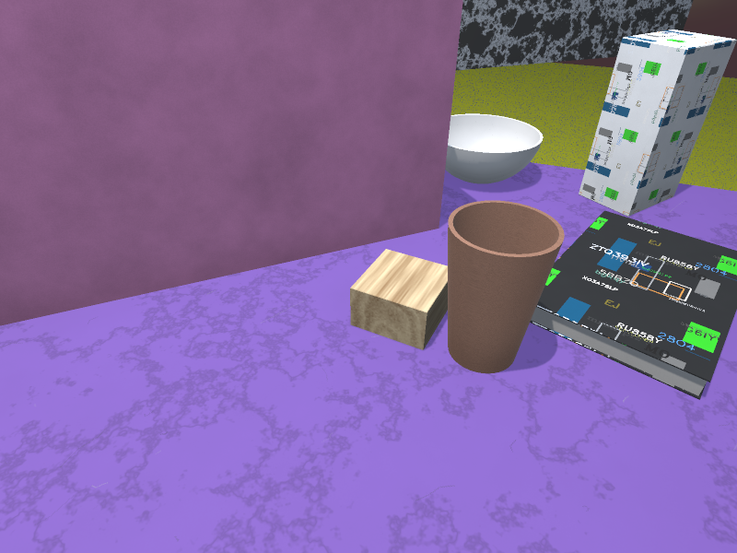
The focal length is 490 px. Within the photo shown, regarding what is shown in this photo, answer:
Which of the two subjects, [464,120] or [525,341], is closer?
[525,341]

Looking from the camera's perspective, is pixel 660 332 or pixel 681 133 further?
pixel 681 133

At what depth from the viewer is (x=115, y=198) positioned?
1.194ft

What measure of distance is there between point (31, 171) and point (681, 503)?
0.446m

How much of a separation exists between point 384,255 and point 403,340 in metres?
0.073

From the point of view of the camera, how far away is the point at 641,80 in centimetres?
47.7

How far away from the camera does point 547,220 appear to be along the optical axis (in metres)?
0.314

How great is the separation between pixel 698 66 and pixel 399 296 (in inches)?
14.58

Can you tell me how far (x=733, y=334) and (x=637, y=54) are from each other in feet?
0.897

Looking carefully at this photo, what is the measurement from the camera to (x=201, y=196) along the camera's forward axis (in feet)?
1.278

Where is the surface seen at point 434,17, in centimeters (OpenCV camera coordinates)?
(5.2, -20.3, 38.8)

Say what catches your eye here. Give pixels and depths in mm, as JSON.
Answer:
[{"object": "bowl", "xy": [489, 140], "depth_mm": 649}, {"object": "box", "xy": [652, 117], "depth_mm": 480}, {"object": "book", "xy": [644, 300], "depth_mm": 386}, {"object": "cup", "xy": [496, 279], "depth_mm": 289}]

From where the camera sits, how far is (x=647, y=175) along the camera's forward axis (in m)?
0.511

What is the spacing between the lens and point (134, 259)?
1.296ft

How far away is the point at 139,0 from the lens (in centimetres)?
30.6

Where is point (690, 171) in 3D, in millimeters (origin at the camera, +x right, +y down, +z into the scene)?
(1601, -520, 2459)

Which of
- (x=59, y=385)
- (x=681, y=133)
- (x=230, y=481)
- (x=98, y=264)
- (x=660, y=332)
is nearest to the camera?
(x=230, y=481)

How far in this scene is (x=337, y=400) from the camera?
0.324 meters
